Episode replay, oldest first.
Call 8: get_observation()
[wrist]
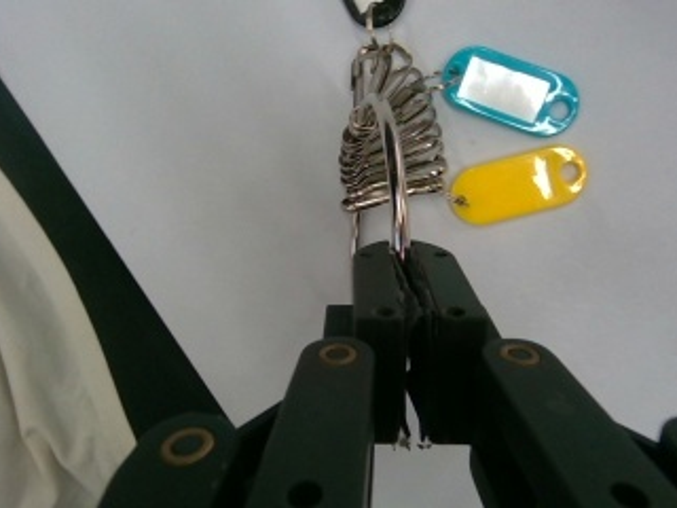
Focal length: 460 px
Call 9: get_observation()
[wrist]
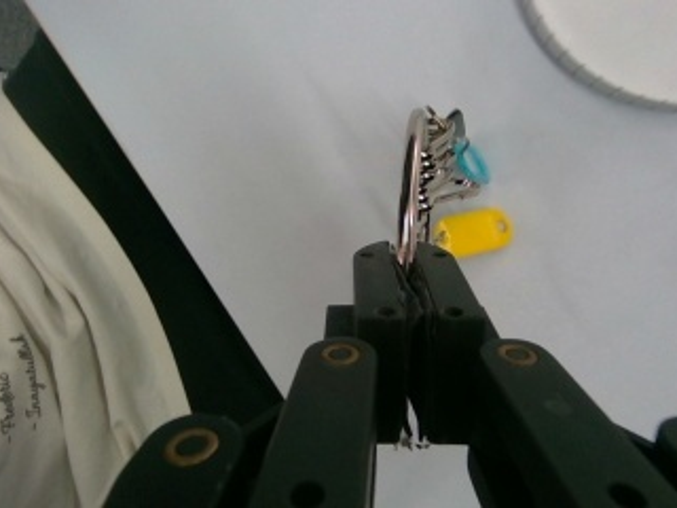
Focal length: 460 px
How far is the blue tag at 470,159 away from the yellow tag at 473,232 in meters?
roughly 0.038 m
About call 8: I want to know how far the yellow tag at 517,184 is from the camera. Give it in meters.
roughly 0.162 m
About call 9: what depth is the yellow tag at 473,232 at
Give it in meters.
roughly 0.240 m
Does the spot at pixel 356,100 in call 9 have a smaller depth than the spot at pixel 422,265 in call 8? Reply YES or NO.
NO
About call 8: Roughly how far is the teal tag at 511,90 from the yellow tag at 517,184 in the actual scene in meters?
roughly 0.033 m
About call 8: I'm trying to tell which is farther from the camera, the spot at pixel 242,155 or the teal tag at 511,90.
the spot at pixel 242,155
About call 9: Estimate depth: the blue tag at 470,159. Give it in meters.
roughly 0.236 m
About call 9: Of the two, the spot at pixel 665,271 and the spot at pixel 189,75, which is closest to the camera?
the spot at pixel 665,271
